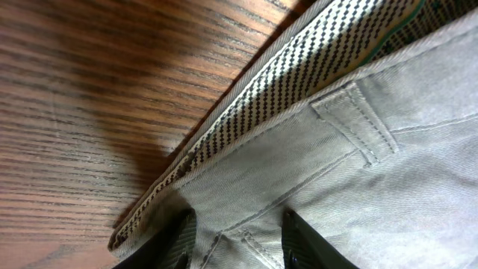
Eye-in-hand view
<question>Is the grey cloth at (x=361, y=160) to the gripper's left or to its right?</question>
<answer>right</answer>
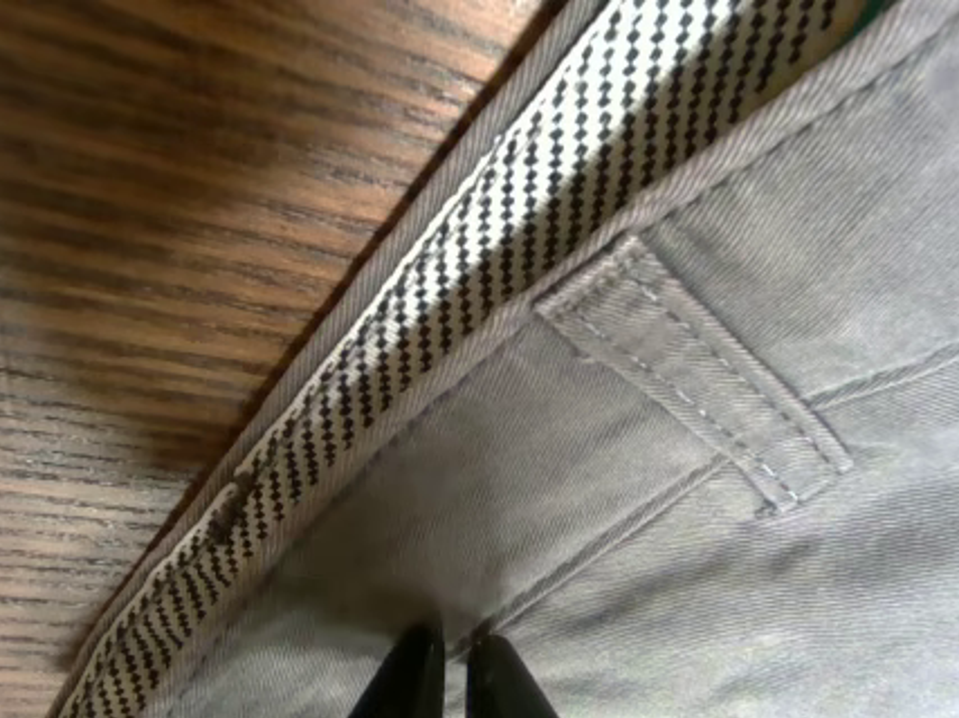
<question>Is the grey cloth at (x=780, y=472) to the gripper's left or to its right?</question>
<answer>right</answer>
